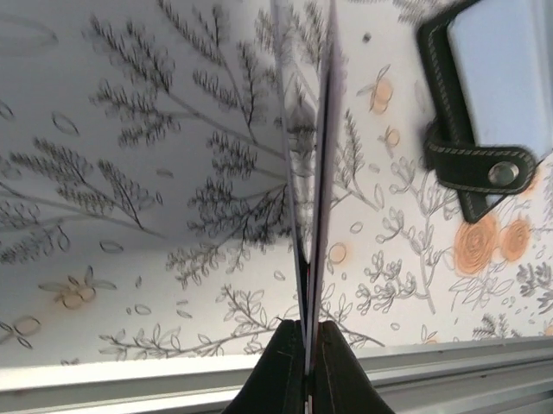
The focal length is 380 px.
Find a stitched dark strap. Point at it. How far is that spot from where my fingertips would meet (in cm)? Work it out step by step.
Where the fingertips would meet: at (309, 340), depth: about 9.5 cm
Stitched dark strap: at (461, 161), depth: about 15.4 cm
Ahead = object depth - fingertip depth = 15.4 - 9.5 = 5.9 cm
Right of the fingertips: about 6.4 cm
Down from the fingertips: about -5.3 cm
Distance = sqrt(ahead^2 + right^2 + down^2) = sqrt(5.9^2 + 6.4^2 + (-5.3)^2) = 10.2 cm
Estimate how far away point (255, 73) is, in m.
0.12
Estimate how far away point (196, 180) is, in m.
0.12
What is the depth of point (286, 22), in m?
0.13
